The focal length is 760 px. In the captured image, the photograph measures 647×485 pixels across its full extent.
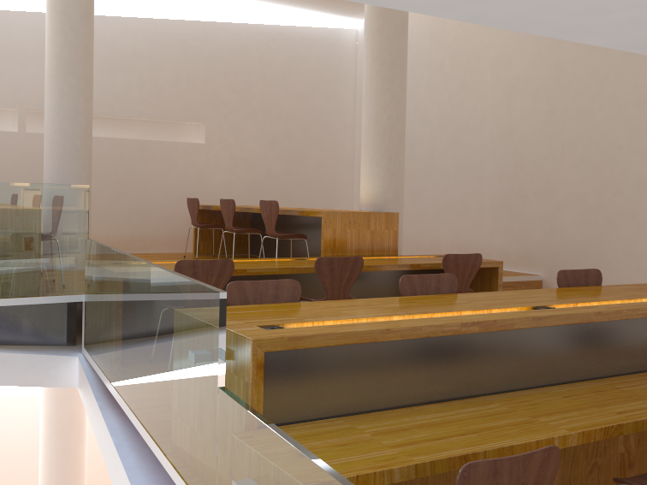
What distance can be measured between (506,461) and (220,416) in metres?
0.94

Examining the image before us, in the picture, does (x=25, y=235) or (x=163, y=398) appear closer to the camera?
(x=163, y=398)

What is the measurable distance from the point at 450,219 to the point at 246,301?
5.65m

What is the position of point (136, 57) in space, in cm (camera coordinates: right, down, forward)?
(-225, -223, 913)

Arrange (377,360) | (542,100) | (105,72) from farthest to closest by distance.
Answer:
1. (105,72)
2. (542,100)
3. (377,360)

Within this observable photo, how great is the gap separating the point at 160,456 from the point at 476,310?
4.95ft

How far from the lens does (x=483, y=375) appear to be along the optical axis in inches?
124

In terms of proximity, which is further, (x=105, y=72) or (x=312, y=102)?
(x=312, y=102)

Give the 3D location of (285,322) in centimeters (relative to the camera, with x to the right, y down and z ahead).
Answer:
(-15, 31, 295)

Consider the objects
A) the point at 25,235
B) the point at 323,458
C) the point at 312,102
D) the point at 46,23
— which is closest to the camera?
the point at 323,458

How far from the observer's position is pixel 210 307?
8.61ft

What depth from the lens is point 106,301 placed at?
15.0ft

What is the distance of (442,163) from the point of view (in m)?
8.98

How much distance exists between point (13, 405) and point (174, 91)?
4.11 m

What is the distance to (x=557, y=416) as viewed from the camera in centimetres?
285

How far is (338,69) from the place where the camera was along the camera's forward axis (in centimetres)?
1051

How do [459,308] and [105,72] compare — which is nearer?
[459,308]

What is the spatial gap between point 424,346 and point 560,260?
4.82m

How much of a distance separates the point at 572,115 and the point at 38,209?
16.1 feet

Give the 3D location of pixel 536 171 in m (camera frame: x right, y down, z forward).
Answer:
(2.17, -0.72, 7.66)

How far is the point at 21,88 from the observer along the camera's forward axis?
8533mm

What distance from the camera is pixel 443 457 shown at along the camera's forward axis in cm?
237

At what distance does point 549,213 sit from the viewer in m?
7.52
